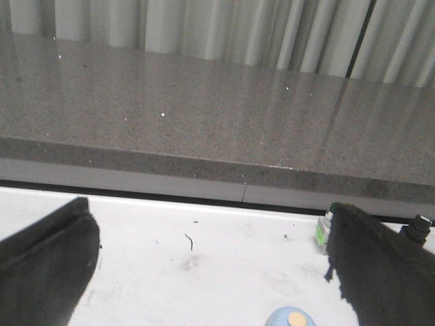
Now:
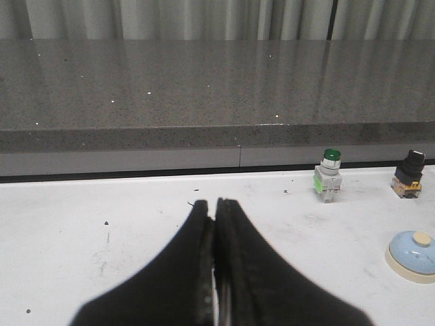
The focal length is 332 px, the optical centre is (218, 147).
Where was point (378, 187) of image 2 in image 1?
hidden
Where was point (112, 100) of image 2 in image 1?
[125, 118]
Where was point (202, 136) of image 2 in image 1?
[210, 169]
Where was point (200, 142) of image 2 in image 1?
[207, 174]
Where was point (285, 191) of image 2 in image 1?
[285, 235]
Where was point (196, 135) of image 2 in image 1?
[204, 167]
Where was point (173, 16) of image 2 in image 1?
[197, 34]
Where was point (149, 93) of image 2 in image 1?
[162, 114]
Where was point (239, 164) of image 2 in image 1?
[242, 199]
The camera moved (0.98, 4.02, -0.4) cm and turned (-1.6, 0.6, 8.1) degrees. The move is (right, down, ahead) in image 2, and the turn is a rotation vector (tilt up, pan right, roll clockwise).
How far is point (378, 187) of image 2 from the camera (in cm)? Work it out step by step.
In image 1: hidden, so can't triangulate
Depth ≈ 55.5 cm
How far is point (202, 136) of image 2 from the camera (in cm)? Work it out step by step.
In image 1: (210, 169)
Lens distortion: small
Without the rotation = (210, 169) rotated by (1.6, -0.6, -8.1) degrees = (209, 161)
Disparity in y = 161 - 136 = 25 px
Pixels from centre = 161 - 147 = 14 px
Depth = (focal length × move down - pixels from centre × move ahead) / disparity = (332 × 4.02 - 14 × (-0.4)) / 25 = (1334.64 - (-5.6)) / 25 = 1340.24 / 25 = 53.6 cm
